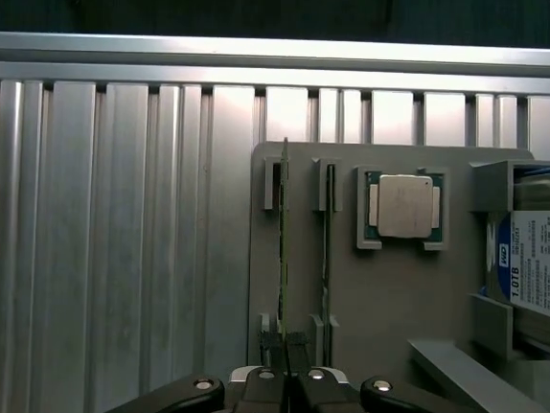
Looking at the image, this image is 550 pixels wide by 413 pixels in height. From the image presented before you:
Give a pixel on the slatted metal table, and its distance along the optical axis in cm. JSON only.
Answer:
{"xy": [103, 256], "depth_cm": 27.3}

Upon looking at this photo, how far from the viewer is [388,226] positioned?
0.260 m

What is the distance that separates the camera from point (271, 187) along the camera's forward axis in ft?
0.835

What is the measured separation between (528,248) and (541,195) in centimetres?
3.3

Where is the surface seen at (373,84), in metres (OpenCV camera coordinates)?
(0.074, -0.092, 0.285)

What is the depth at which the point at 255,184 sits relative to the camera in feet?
0.902

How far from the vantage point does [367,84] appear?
28.4cm

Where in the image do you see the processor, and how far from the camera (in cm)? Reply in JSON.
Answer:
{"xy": [404, 208], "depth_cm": 26.0}

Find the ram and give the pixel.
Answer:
(284, 245)

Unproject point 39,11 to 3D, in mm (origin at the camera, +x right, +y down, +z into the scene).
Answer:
(-705, -586, 1091)

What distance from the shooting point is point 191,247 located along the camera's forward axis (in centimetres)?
27.6

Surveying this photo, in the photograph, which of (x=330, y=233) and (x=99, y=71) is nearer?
(x=330, y=233)

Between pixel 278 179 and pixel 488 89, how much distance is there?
0.177 meters

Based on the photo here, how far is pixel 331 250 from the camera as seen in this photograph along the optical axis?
0.246 m

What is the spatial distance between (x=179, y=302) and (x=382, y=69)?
23.4 cm

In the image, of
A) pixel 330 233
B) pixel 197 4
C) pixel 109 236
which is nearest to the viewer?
pixel 330 233

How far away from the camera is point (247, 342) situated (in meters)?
0.274

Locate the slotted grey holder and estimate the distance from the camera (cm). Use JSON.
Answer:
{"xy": [380, 294], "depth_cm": 27.2}

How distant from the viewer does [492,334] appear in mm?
252

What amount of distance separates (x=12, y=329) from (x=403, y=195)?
0.297 meters

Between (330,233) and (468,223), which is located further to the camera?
(468,223)

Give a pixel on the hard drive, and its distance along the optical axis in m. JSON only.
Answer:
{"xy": [538, 265], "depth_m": 0.220}
